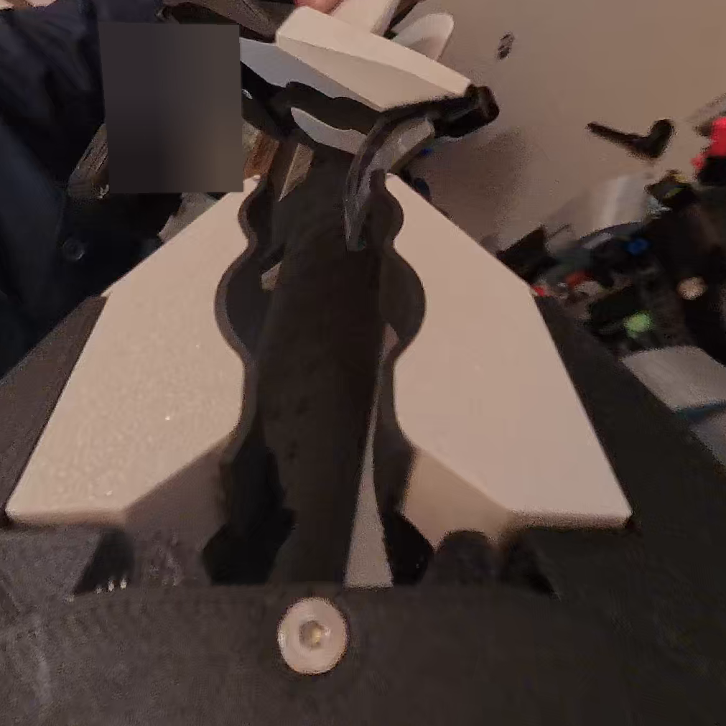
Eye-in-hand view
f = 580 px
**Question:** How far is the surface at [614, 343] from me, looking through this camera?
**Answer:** 6.8in

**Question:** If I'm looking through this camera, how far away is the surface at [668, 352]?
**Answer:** 5.5in

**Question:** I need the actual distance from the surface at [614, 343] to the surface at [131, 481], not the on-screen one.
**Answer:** 5.7in

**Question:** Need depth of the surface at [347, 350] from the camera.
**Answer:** 11.6in

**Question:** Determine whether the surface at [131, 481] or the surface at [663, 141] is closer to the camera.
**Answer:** the surface at [131, 481]

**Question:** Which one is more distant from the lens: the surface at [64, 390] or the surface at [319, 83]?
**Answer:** the surface at [319, 83]

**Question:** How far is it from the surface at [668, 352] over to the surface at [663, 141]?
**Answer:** 4.9in

